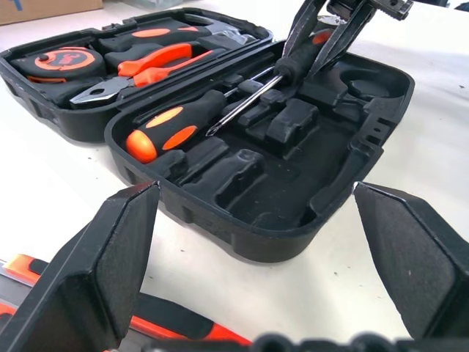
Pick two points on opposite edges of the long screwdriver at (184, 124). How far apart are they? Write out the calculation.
Real span ≈ 2.2 cm
Opposite edges: (175, 107), (191, 136)
Span in the image = √((191 − 175)² + (136 − 107)²) = 33 px
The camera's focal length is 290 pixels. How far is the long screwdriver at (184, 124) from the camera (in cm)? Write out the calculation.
Distance from the camera = focal length × real span / span in the image = 290 × 2.2 / 33 = 19.3 cm
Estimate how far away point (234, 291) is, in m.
0.130
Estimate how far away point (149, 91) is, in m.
0.207
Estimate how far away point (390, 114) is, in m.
0.203
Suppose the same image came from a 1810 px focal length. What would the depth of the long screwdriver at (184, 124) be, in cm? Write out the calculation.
Distance from the camera = focal length × real span / span in the image = 1810 × 2.2 / 33 = 120.7 cm
